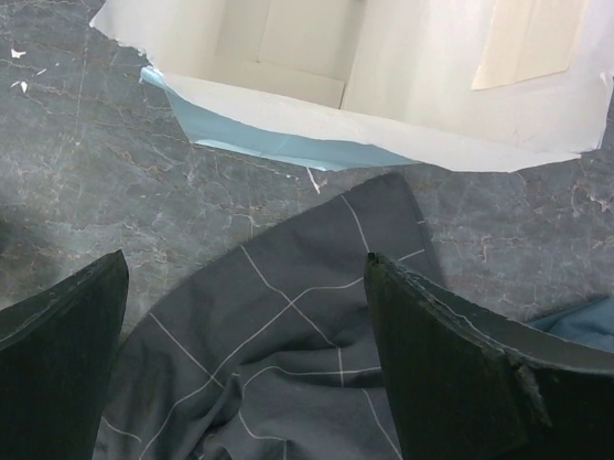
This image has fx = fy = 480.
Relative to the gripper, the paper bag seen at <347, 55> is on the right.
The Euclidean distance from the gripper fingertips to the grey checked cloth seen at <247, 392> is 0.216 m.
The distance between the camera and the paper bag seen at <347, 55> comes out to 0.375 m.
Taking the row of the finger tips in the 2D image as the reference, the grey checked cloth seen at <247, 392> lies below it.
